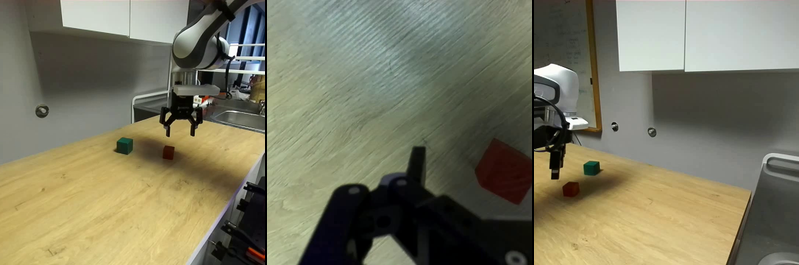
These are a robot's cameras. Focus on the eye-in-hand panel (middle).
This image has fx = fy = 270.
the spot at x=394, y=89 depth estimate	258 millimetres
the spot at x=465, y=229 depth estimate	80 millimetres
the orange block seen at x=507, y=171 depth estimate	219 millimetres
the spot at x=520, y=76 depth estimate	239 millimetres
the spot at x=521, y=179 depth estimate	217 millimetres
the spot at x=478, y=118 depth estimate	251 millimetres
